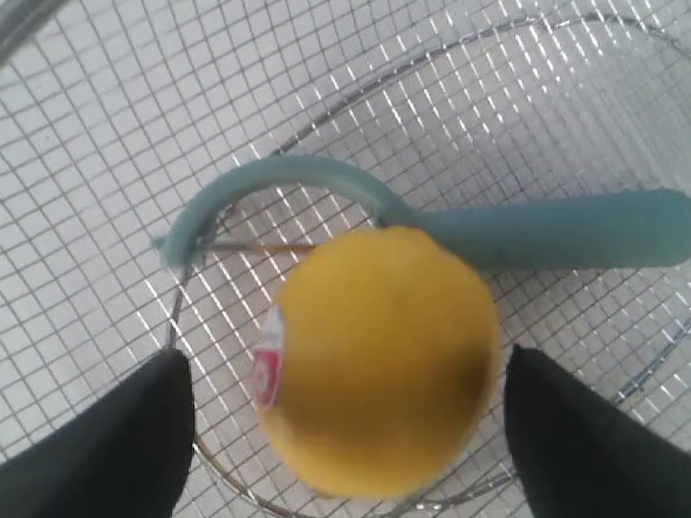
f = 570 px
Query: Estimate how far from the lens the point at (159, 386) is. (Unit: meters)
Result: ~0.100 m
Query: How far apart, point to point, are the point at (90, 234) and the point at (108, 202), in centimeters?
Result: ~1.2 cm
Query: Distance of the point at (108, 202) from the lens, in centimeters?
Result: ~16.2 cm
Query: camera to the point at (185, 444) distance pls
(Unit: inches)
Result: ~4.5 in
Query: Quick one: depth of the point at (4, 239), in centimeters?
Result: ~16.9 cm
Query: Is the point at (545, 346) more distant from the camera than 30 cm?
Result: no
